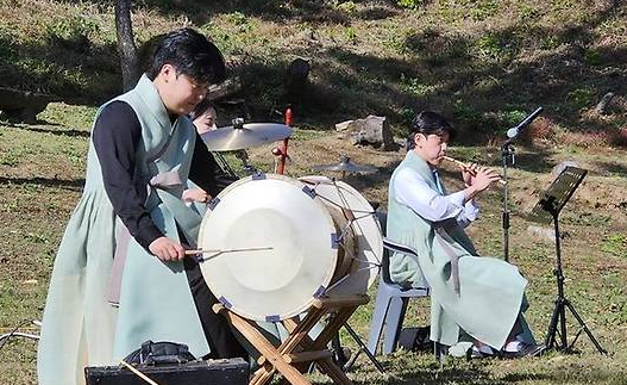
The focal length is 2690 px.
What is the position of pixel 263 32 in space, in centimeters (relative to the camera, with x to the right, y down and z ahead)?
(-122, -388, 6553)

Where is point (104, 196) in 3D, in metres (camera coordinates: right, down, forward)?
(-0.89, 0.02, 11.50)

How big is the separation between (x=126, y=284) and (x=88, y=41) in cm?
4222

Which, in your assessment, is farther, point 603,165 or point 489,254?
point 603,165

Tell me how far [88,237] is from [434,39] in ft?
184

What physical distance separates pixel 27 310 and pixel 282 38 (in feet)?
144

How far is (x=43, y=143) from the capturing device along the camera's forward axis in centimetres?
3650

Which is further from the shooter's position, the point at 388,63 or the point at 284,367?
the point at 388,63

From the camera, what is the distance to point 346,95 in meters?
55.2

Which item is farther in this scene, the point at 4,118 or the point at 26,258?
the point at 4,118

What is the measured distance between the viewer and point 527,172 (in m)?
45.4

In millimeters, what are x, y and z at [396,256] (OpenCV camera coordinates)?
(533, 411, 17232)

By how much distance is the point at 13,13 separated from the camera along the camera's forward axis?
54.1m

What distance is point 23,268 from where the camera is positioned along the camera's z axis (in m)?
23.9

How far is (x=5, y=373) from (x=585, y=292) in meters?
13.0

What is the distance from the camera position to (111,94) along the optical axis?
4948 cm

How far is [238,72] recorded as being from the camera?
2068 inches

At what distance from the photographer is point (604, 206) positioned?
1519 inches

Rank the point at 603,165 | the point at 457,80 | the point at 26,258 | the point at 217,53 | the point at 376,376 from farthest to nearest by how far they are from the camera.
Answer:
the point at 457,80, the point at 603,165, the point at 26,258, the point at 376,376, the point at 217,53

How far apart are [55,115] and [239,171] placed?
340 inches

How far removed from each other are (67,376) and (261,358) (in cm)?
87

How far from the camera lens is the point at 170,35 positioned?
1136cm

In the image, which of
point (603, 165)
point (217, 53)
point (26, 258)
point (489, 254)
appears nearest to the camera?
point (217, 53)
